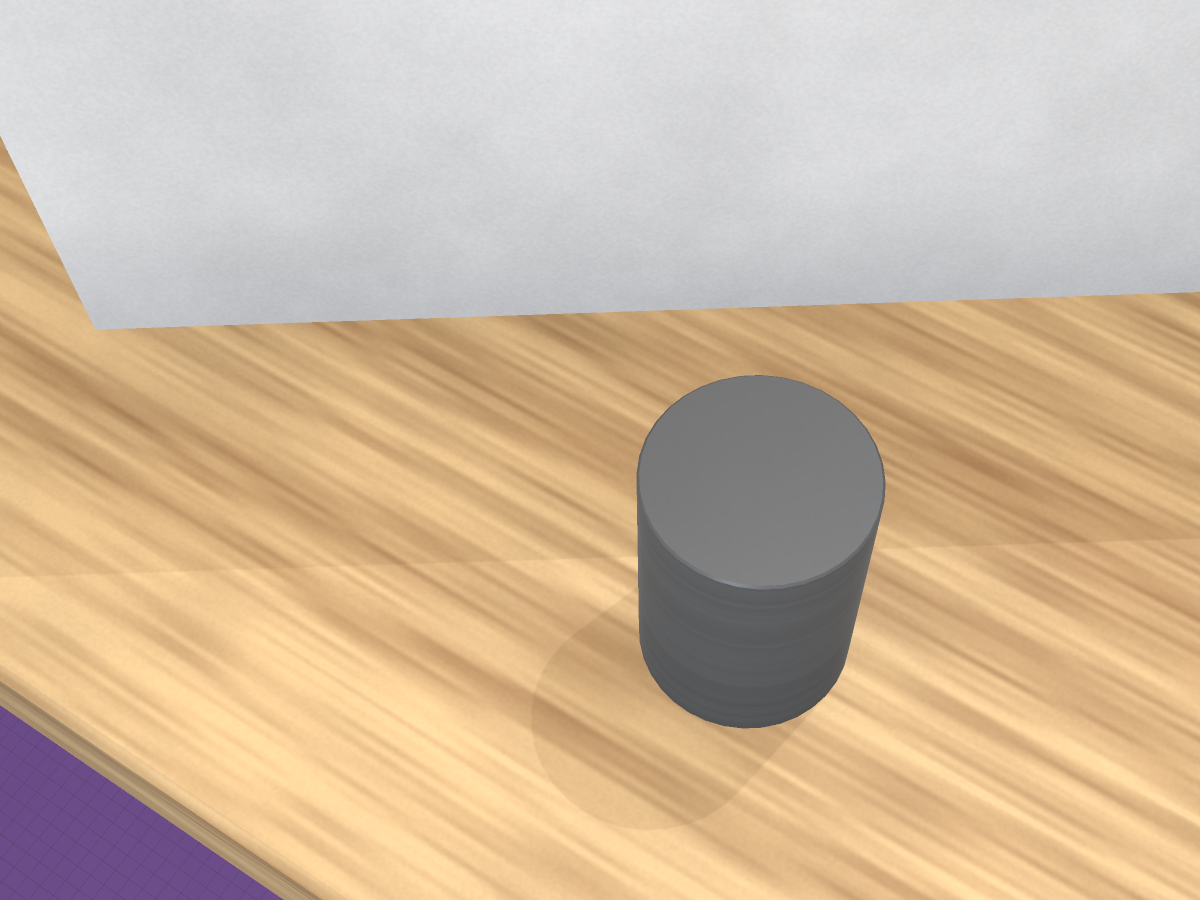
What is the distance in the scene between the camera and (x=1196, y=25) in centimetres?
25.7

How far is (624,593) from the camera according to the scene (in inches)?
11.30

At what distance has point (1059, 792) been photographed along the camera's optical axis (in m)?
0.266

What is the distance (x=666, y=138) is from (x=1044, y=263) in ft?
0.261

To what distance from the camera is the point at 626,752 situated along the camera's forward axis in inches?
10.70

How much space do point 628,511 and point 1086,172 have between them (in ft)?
0.323

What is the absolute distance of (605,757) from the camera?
0.272 m

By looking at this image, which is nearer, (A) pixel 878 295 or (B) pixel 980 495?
(B) pixel 980 495

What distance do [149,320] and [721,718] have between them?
13.4 cm

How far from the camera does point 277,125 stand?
272 millimetres

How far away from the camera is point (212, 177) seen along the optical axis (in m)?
0.282

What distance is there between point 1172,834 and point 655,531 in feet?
0.328

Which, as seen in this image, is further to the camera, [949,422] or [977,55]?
[949,422]

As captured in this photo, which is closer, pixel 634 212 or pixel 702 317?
pixel 634 212

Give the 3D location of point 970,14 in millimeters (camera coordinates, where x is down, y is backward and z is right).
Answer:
(-67, -254, 57)

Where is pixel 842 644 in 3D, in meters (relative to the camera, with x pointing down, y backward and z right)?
(0.031, -0.262, 0.038)

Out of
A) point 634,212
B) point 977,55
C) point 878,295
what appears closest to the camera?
point 977,55

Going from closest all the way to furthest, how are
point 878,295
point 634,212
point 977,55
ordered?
point 977,55, point 634,212, point 878,295

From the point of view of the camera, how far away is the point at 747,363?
31.1cm

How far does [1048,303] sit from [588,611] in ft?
0.354

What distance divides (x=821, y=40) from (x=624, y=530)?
0.296ft

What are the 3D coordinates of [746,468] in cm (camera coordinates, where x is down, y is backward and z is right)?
(0.3, -23.9, 2.1)

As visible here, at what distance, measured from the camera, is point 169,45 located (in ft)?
0.841
